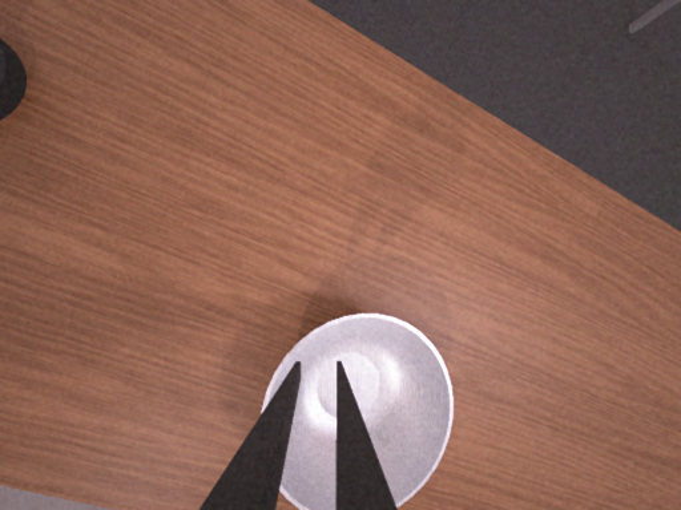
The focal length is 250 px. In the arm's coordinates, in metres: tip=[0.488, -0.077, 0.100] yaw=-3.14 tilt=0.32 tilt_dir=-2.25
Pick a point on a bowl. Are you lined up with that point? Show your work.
Bowl: at (387, 400)
Where the gripper would land: (310, 342)
Gap right in the image ≈ 0.083 m
Gap up in the image ≈ -0.072 m
Image right, in the arm's axes = (cos(yaw), sin(yaw)) = (cos(-3.14), sin(-3.14)) = (-1.000, -0.002)
Image up, in the arm's axes = (-sin(yaw), cos(yaw)) = (0.002, -1.000)
Move = gap right · image right + gap up · image up = 0.083 · (-1.000, -0.002) + (-0.072) · (0.002, -1.000) = (-0.083, 0.072) m
Target = tip + move = (0.488, -0.077) + (-0.083, 0.072) = (0.405, -0.005) m
Distance to move = √((-0.083)² + 0.072²) = 0.110 m
Lined up (within 0.02 m)? 0.110 ≥ 0.02, so no
